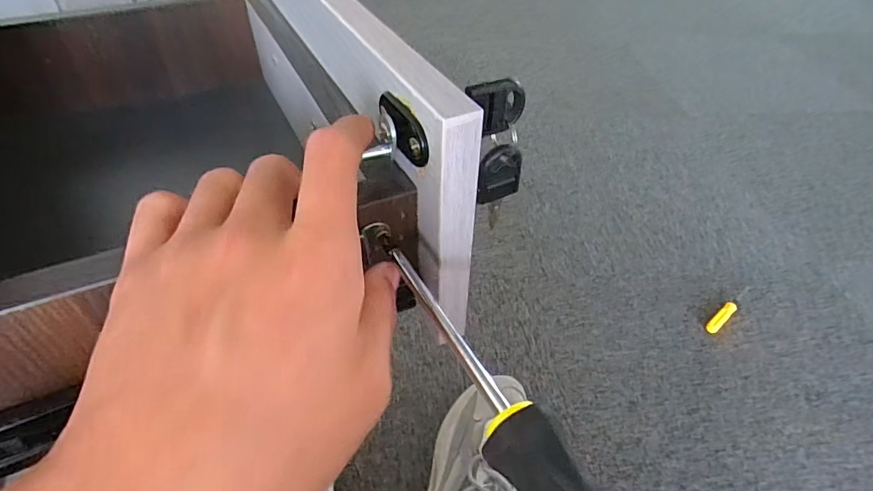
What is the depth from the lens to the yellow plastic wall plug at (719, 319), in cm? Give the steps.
Edge pixels: (734, 302), (707, 333)
True span parallel to the image plane ≈ 6.3 cm
Span in the image = √((734 − 707)² + (333 − 302)²) = 41 px
Focal length ≈ 480 px
Depth = focal length × true span ÷ span in the image = 480 × 6.3 ÷ 41 = 73.8 cm
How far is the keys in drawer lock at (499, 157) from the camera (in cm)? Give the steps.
Edge pixels: (477, 84), (493, 228)
True span parallel to the image plane ≈ 6.8 cm
Span in the image = √((493 − 477)² + (228 − 84)²) = 145 px
Depth = focal length × true span ÷ span in the image = 480 × 6.8 ÷ 145 = 22.5 cm
